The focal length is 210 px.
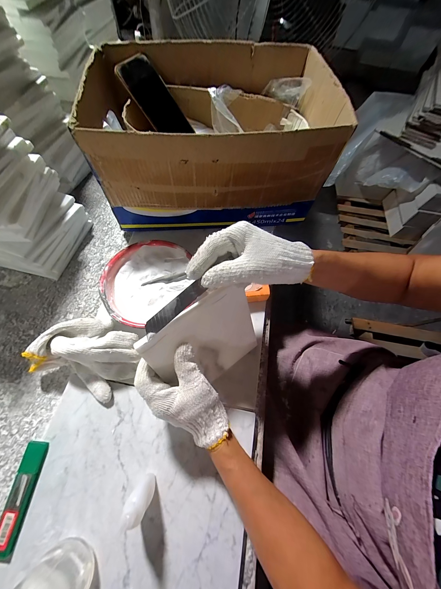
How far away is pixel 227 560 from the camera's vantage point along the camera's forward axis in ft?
0.881

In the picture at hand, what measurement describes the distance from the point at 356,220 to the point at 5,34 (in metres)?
1.504

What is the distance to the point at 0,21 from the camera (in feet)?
1.104

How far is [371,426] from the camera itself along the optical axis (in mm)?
294

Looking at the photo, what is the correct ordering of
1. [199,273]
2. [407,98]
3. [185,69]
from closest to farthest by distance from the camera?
[199,273] < [185,69] < [407,98]

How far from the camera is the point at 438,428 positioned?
173 mm

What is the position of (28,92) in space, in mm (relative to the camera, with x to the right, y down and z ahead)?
(-372, -390, 403)

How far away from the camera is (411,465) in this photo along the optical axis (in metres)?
0.186

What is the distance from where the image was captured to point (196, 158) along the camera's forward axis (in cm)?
31.7

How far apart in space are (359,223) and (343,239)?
0.504ft

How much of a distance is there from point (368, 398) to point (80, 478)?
0.425 metres

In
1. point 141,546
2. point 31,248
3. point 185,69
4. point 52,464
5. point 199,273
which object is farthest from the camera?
point 185,69

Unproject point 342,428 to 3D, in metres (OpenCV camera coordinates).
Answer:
(0.182, 0.201, 0.325)

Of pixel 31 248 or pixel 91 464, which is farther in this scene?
pixel 31 248

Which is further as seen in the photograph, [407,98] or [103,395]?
[407,98]

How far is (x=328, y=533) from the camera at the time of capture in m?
0.310

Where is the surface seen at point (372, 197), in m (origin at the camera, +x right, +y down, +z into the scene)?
(0.939, -0.601, 1.347)

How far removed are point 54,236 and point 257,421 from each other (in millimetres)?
500

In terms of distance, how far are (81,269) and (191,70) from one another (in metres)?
0.472

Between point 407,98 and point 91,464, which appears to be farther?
point 407,98

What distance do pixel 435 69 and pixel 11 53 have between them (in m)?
1.415

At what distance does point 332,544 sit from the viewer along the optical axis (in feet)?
0.996

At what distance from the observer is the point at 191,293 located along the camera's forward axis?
25.1cm
